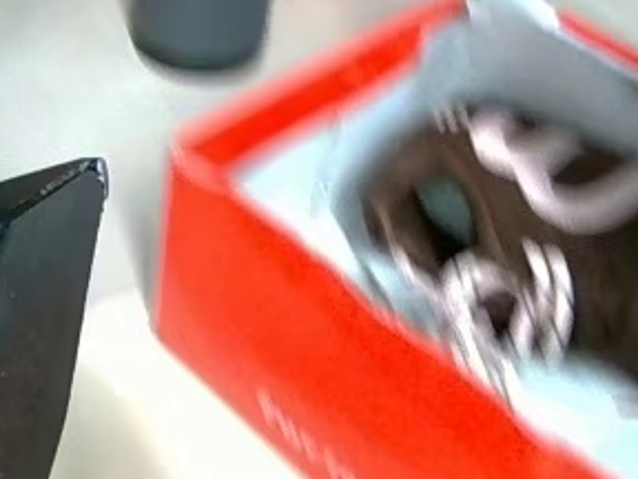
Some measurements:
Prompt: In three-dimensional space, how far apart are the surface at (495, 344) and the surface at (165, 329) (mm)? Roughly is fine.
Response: 107

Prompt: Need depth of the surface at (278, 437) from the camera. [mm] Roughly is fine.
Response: 271

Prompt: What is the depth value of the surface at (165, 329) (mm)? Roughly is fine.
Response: 289

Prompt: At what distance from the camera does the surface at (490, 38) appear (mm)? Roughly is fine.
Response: 319

